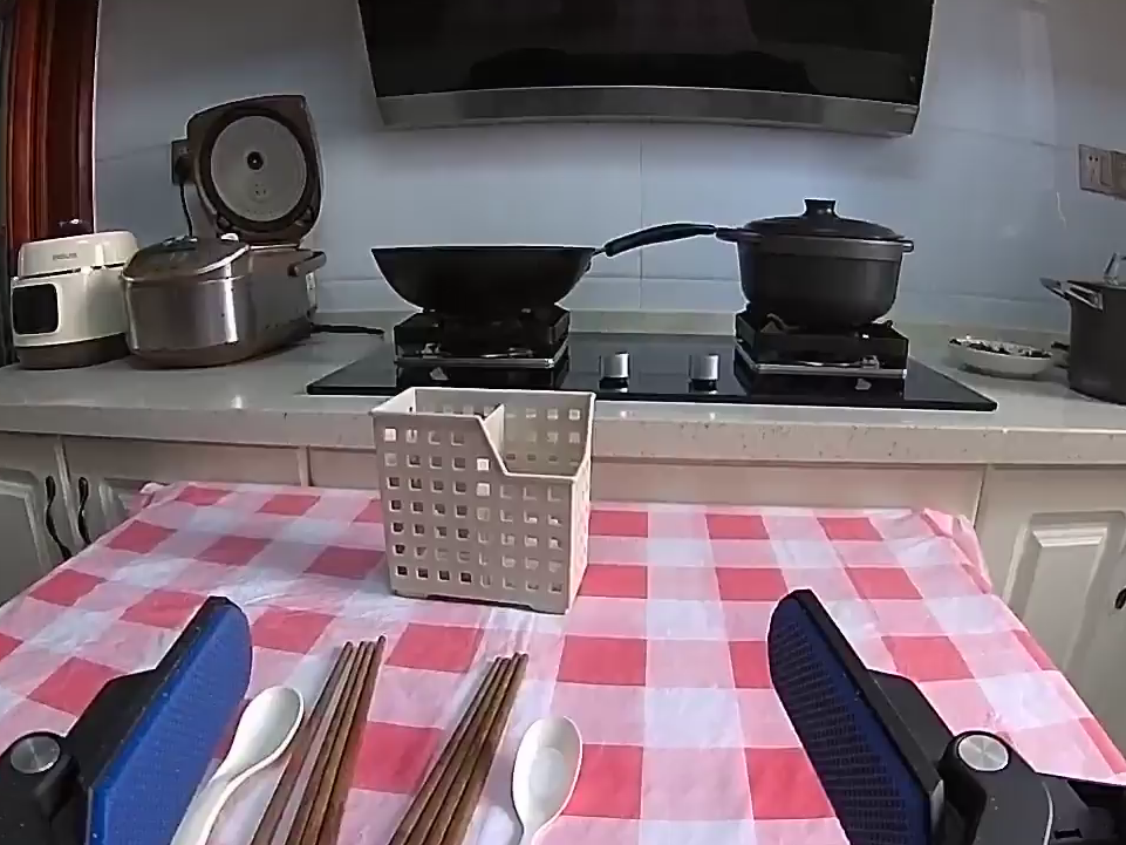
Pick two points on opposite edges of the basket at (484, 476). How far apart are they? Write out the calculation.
Physical size: about 16.0 cm
Edges: (474, 600), (484, 390)
Apparent size = sqrt((484 - 474)^2 + (600 - 390)^2) = 210 px
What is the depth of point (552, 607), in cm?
50.9
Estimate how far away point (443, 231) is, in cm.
126.0
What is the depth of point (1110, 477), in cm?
62.1
